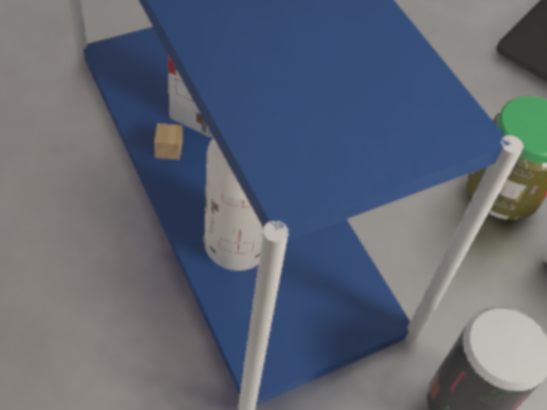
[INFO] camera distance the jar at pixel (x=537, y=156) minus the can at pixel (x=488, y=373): 140 mm
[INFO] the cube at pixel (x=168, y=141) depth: 771 mm
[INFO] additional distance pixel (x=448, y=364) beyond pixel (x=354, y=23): 89 mm
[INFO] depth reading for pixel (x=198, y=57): 509 mm
